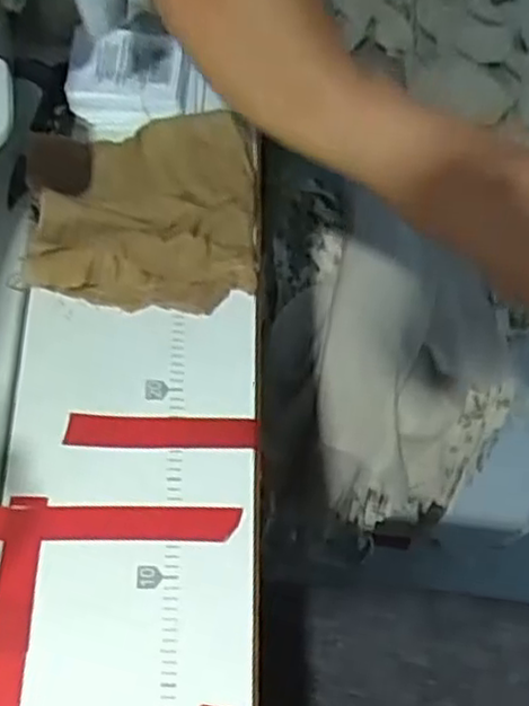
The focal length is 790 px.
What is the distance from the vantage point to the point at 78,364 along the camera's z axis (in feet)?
1.351

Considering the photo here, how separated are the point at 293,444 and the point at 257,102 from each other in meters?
0.449

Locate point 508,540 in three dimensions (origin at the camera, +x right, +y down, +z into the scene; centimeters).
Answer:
(36.1, 28.0, 114.1)

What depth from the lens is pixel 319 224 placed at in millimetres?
830

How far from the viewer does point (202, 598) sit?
1.133 feet

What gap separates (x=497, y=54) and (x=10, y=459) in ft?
5.361

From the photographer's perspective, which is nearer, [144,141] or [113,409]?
[113,409]

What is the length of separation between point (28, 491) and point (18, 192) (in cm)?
17.5

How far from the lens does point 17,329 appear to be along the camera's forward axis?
16.77 inches

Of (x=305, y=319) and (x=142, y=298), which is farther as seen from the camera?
(x=305, y=319)

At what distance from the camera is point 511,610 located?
0.523m

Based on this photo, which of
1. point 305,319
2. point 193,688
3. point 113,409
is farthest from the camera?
point 305,319

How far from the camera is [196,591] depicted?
1.139 ft

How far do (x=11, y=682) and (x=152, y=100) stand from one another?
1.073 feet

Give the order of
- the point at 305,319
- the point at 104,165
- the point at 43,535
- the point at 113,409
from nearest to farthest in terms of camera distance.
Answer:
the point at 43,535 < the point at 113,409 < the point at 104,165 < the point at 305,319

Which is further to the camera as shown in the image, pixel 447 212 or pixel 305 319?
pixel 305 319

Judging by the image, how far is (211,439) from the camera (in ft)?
1.277

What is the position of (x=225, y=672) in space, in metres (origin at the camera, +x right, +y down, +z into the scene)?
(-0.018, 0.141, 0.327)

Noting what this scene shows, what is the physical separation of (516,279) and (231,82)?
16.2 cm

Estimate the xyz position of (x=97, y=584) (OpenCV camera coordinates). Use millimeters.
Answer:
(-76, 106, 346)

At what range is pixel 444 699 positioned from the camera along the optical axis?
1.547 feet

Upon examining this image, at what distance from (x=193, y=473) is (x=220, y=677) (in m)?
0.100

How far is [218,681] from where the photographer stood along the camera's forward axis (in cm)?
32.5
